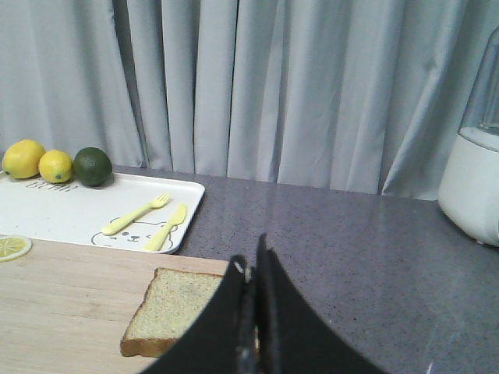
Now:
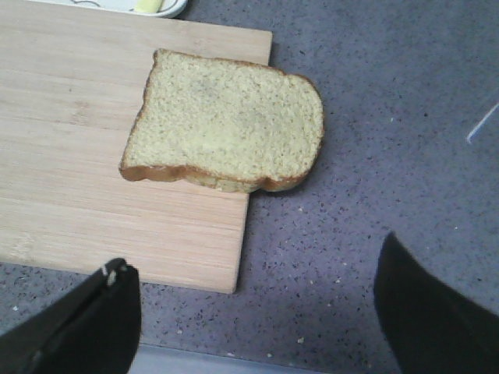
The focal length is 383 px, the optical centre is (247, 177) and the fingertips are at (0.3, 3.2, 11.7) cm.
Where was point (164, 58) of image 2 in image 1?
[162, 272]
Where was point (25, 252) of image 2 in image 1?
out of view
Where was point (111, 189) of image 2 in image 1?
[109, 362]
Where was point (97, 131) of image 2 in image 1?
[104, 322]
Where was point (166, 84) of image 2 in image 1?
[162, 288]
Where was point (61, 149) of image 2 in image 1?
[73, 334]
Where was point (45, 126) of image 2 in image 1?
[63, 318]
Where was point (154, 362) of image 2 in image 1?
out of view
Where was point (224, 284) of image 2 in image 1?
out of view
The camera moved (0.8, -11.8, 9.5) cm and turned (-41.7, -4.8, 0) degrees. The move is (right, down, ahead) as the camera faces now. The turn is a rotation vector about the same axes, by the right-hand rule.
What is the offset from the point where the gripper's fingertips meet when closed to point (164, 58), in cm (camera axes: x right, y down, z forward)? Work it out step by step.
Same point in image 1: (162, 272)
Lens distortion: small
With the camera's turn undone = (162, 272) rotated by (41.7, 4.8, 0) degrees = (190, -24)
Parallax in y = -24 − 58 = -82 px
Pixels from centre = -24 − 177 = -201 px
Depth = (focal length × move down − pixels from centre × move ahead) / parallax = (383 × (-11.8) − (-201) × 9.5) / (-82) = (-4519.4 − (-1909.5)) / (-82) = -2609.9 / (-82) = 31.8 cm
Right of the camera = (x − centre x) × depth / focal length = (164 − 247) × 31.8 / 383 = -6.9 cm
Down from the camera = (y − centre y) × depth / focal length = (58 − 177) × 31.8 / 383 = -9.9 cm
From the fingertips = (right, down, depth) − fingertips = (-6.9, -9.9, 31.8) − (0.3, 3.2, 11.7) = (-7.2, -13.1, 20.1) cm
Between the fingers? no
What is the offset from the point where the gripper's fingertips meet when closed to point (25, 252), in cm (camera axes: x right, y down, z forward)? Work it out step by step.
Same point in image 1: out of view, so can't triangulate
Depth by eye ≈ 25.7 cm
Right of the camera ≈ -14.7 cm
Down from the camera ≈ 4.9 cm
From the fingertips = (right, down, depth) − fingertips = (-14.7, 4.9, 25.7) − (0.3, 3.2, 11.7) = (-15.0, 1.7, 14.0) cm
Between the fingers? no
